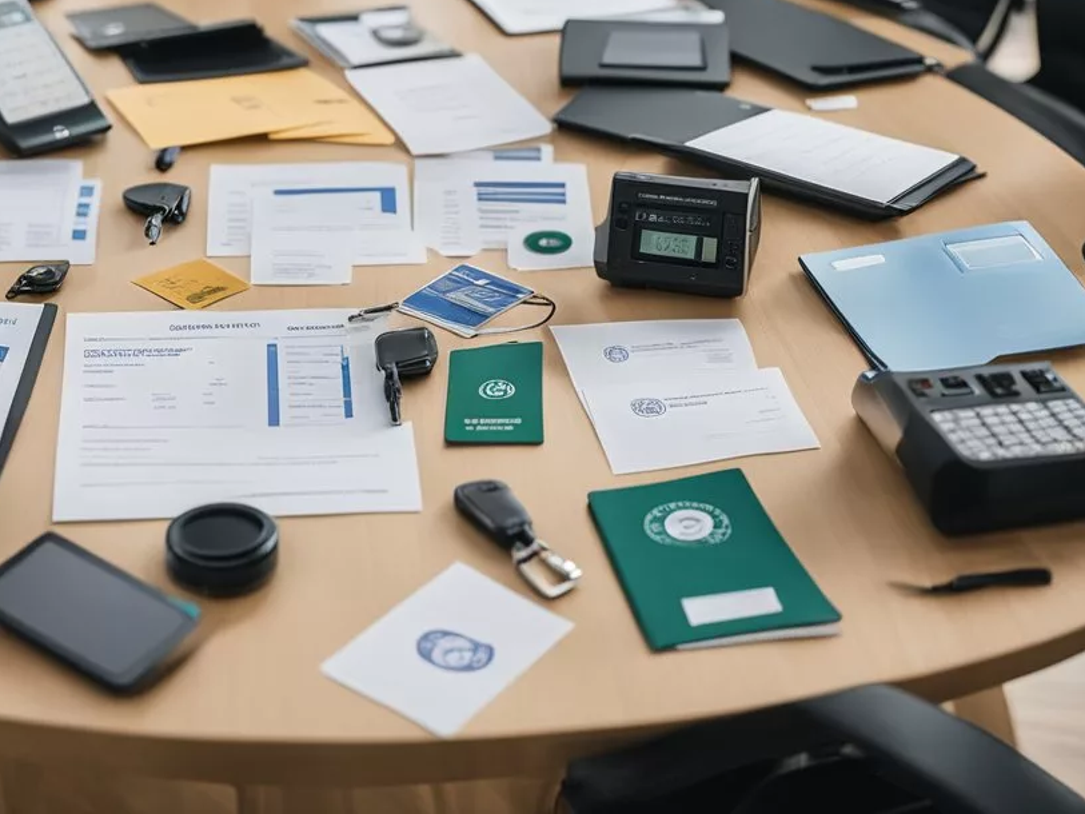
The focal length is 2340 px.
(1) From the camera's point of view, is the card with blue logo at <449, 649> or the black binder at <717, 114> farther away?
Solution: The black binder is further.
